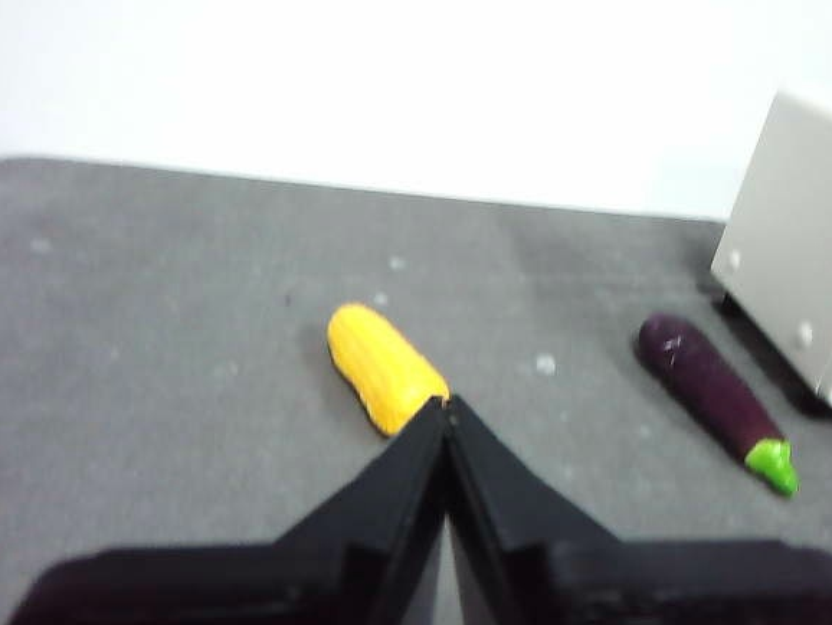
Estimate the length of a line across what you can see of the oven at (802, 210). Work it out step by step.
Real size ≈ 21.4 cm
Edge pixels: (802, 102), (802, 379)
Size in pixels = 379 - 102 = 277 px
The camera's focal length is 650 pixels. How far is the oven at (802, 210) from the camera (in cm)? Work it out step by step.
Depth = focal length · real size / size in pixels = 650 · 21.4 / 277 = 50.2 cm
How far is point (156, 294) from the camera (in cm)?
50.8
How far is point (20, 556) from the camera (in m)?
0.298
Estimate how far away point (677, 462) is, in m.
0.418
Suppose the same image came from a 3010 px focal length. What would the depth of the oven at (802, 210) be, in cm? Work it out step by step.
Depth = focal length · real size / size in pixels = 3010 · 21.4 / 277 = 232.5 cm
